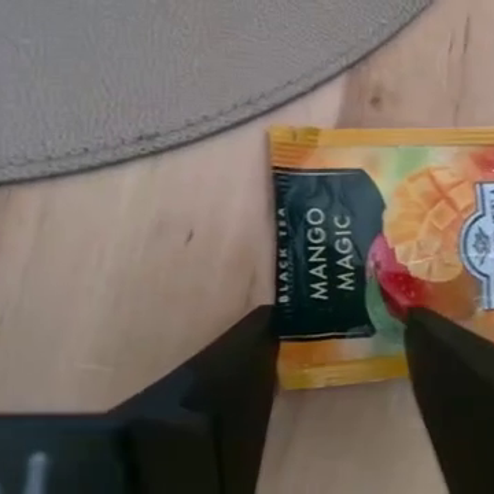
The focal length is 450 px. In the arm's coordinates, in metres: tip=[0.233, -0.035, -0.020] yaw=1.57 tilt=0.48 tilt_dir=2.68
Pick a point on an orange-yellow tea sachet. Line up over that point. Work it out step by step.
Orange-yellow tea sachet: pixel (415, 205)
Spot straight below the gripper: (342, 328)
Error right in the picture ≈ 0.013 m
Error up in the picture ≈ 0.029 m
Picture right, in the arm's axes = (cos(yaw), sin(yaw)) = (cos(1.57), sin(1.57)) = (0.001, 1.000)
Picture up, in the arm's axes = (-sin(yaw), cos(yaw)) = (-1.000, 0.001)
Move = error right × picture right + error up × picture up = 0.013 × (0.001, 1.000) + 0.029 × (-1.000, 0.001) = (-0.029, 0.013) m
New position = tip + move = (0.233, -0.035) + (-0.029, 0.013) = (0.204, -0.022) m
Distance to move = √((-0.029)² + 0.013²) = 0.032 m
Lined up already (within 0.02 m)? 0.032 ≥ 0.02, so no
